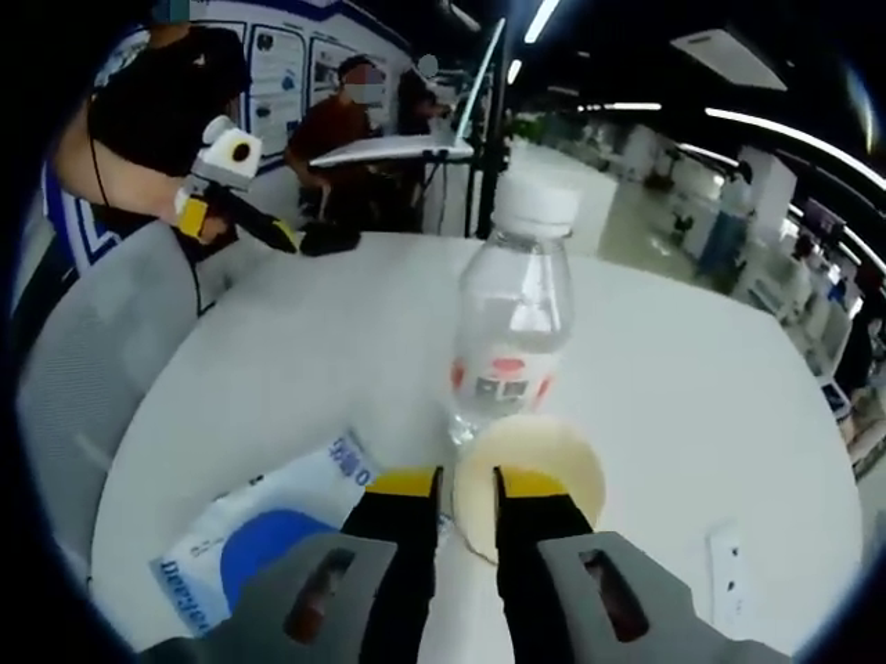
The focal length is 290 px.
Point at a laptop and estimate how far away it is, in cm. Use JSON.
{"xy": [445, 144], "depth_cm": 39.5}
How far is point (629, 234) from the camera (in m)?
2.918
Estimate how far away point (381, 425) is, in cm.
21.2
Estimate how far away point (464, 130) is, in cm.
36.5
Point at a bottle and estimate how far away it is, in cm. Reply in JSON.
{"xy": [515, 324], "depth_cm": 11.7}
